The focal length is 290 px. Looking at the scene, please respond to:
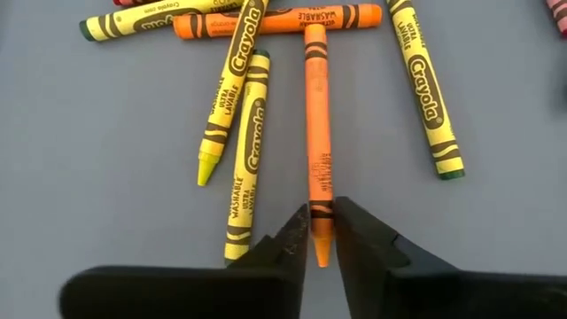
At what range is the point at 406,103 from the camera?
112 millimetres

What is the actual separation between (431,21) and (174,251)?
0.450 feet

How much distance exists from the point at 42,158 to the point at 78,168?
0.055 ft

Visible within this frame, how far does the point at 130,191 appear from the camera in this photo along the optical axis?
0.373 ft

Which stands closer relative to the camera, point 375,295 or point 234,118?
point 375,295

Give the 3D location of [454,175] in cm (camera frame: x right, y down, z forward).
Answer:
(6.0, 0.5, 10.2)

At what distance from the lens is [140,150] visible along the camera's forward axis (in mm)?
116

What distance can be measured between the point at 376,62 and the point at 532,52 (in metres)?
0.06

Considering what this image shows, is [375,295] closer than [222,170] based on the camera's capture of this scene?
Yes

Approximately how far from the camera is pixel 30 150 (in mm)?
118

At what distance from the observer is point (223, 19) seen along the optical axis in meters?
0.11

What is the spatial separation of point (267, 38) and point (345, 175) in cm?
6.5

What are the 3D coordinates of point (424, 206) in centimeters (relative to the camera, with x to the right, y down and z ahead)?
(5.2, 1.7, 10.7)

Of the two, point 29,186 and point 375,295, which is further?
point 29,186

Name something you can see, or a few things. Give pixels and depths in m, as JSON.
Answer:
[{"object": "orange crayon", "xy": [316, 141], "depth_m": 0.104}]

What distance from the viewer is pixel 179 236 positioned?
0.363 feet

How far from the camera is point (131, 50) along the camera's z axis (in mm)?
121

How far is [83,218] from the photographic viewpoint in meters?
0.11
